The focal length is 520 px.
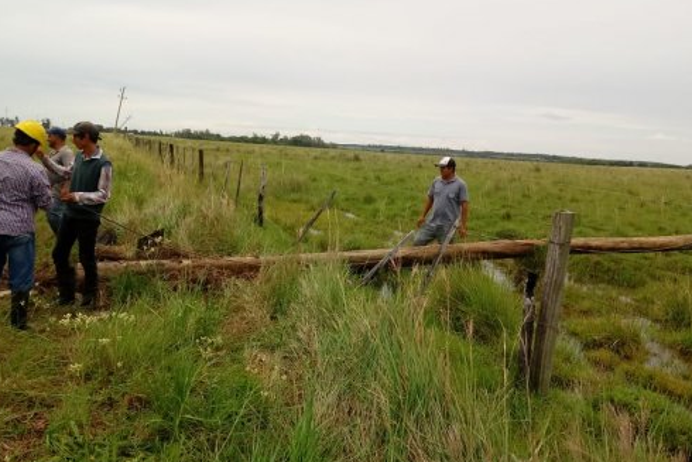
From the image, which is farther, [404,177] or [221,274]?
[404,177]

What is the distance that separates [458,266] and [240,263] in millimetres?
2668

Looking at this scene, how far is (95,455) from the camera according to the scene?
286 cm

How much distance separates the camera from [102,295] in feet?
19.3

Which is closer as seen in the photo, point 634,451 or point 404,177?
point 634,451

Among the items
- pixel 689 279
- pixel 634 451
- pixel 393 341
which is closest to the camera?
pixel 634 451

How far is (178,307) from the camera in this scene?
15.5 ft

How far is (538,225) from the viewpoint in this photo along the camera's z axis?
1375 cm

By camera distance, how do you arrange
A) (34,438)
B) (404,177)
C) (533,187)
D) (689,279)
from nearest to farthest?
(34,438) < (689,279) < (533,187) < (404,177)

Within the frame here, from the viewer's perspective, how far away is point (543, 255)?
6592 mm

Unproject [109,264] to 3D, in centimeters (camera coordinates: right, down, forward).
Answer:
(-276, 40, 615)

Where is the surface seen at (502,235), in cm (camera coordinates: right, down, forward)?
(379, 11, 1253)

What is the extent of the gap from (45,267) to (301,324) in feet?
12.2

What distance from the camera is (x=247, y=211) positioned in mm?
12778

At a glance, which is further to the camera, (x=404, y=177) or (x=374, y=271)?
(x=404, y=177)

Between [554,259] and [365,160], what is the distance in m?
44.9

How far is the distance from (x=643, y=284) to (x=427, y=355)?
23.7ft

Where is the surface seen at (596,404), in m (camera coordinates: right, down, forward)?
(2.13, 1.48, 4.34)

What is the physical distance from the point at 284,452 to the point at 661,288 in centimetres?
771

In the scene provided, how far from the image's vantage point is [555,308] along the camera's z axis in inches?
150

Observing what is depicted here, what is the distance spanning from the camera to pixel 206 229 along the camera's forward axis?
8237 mm

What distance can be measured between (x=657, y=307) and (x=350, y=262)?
180 inches

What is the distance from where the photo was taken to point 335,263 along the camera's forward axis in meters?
5.79
